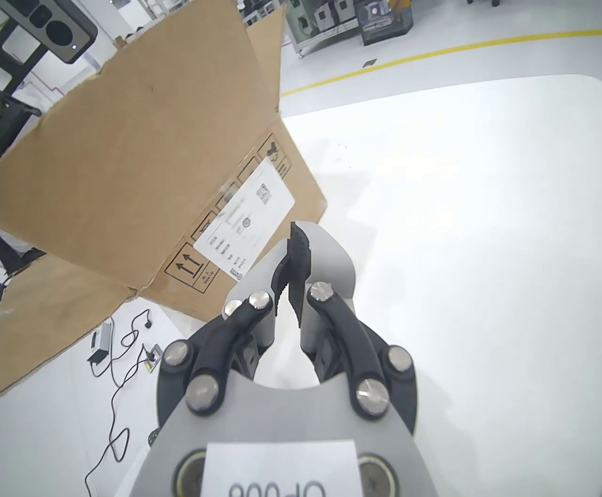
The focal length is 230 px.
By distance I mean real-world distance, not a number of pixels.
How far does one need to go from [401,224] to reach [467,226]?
0.232ft

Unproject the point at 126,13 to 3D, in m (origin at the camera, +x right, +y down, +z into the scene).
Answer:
(-2.822, -3.969, 3.478)

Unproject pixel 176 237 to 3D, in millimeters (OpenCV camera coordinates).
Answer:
(-101, -5, 197)

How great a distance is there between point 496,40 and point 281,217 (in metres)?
2.30

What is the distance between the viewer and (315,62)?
9.221 ft

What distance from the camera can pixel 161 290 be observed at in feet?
0.66

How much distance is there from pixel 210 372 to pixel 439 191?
32.3 centimetres

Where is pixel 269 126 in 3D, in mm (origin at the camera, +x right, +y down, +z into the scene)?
(-23, -123, 236)

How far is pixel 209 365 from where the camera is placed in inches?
2.46

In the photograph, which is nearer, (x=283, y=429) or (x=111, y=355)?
(x=283, y=429)

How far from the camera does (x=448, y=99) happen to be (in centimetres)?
36.5

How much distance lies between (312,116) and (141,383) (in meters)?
1.45

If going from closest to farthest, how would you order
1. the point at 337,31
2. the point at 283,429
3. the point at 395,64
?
1. the point at 283,429
2. the point at 395,64
3. the point at 337,31

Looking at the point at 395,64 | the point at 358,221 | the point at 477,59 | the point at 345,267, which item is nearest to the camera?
the point at 345,267

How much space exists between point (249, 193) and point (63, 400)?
7.051ft

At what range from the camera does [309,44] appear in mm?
3092

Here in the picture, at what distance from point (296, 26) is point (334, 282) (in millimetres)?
4269

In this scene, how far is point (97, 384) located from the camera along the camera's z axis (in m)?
1.30

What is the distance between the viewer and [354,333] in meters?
0.07

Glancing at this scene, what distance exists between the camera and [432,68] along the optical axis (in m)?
1.54

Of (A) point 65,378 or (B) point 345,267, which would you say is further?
(A) point 65,378

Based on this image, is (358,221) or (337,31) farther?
(337,31)

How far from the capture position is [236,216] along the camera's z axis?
0.780 ft
